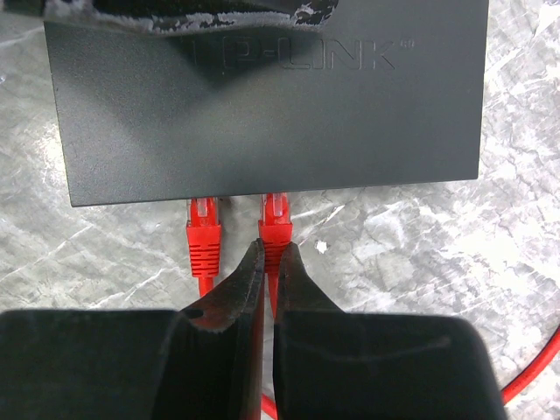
the spot at (227, 110) z-depth = 0.118 meters
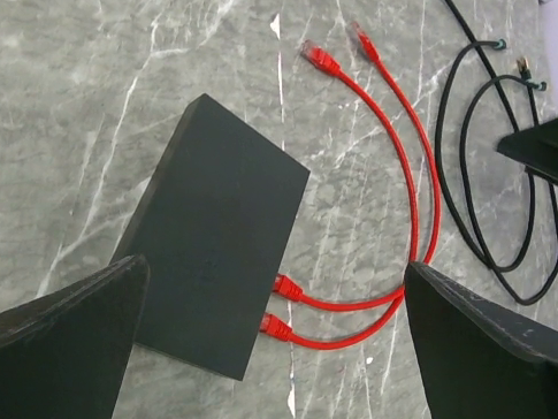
the spot at (394, 70) z-depth = 0.476 meters
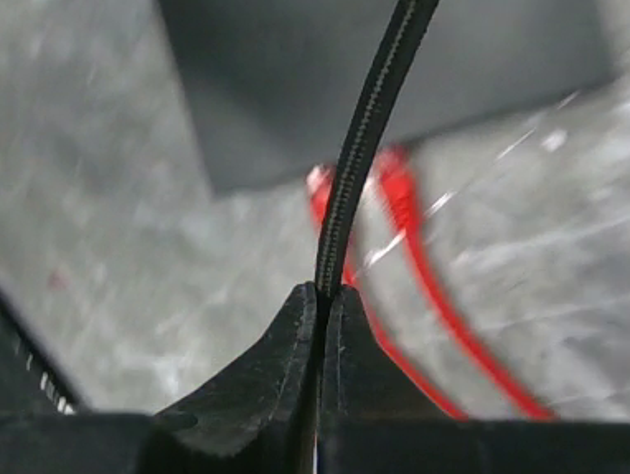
the spot at (520, 380) z-depth = 0.257 meters
